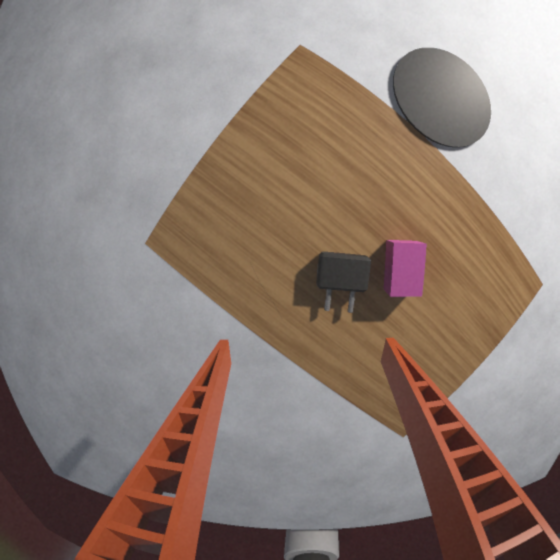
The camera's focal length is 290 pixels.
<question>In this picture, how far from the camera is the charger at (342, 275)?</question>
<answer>Around 21.6cm</answer>
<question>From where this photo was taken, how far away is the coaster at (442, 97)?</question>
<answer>Around 18.5cm</answer>
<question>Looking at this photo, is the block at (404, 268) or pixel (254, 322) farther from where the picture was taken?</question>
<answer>Pixel (254, 322)</answer>
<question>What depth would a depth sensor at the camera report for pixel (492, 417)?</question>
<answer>Around 25.3cm</answer>
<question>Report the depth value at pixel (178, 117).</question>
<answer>Around 21.3cm</answer>
